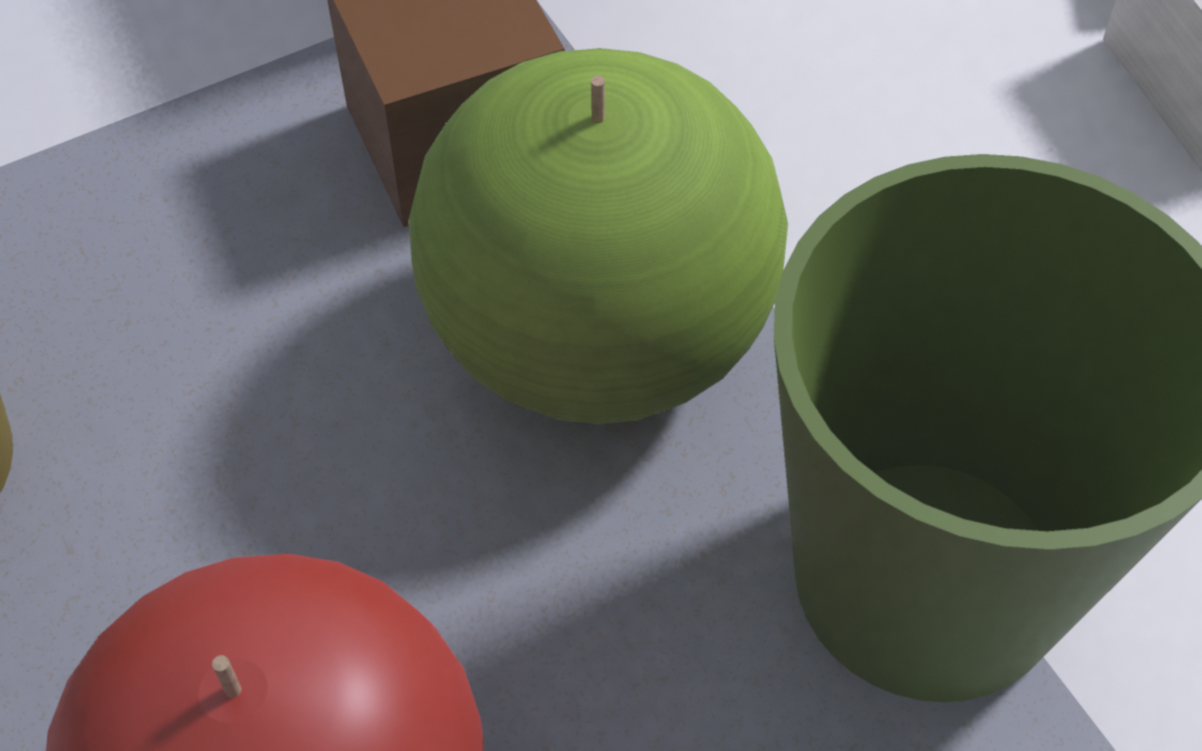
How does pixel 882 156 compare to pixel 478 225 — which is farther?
pixel 882 156

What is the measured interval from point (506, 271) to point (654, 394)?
40 millimetres

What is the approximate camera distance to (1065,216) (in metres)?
0.299

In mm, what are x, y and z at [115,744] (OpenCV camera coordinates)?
(-75, 57, 259)

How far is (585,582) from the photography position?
0.346m

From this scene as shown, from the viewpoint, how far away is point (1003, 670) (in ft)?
1.035

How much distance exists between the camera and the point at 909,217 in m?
0.301

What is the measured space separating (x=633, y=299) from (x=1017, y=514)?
3.85 inches

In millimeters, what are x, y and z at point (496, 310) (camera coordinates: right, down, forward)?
(-20, -12, 320)

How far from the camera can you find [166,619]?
0.271 m

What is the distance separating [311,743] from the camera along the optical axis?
0.844ft

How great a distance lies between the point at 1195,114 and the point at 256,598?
0.840 ft

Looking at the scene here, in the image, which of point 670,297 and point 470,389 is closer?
point 670,297

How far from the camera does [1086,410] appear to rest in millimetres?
322

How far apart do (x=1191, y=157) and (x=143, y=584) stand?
263mm

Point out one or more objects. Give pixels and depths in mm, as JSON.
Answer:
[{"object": "cup", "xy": [983, 411], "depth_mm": 341}]

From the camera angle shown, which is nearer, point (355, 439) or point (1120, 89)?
point (355, 439)

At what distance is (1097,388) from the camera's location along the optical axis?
1.038 ft
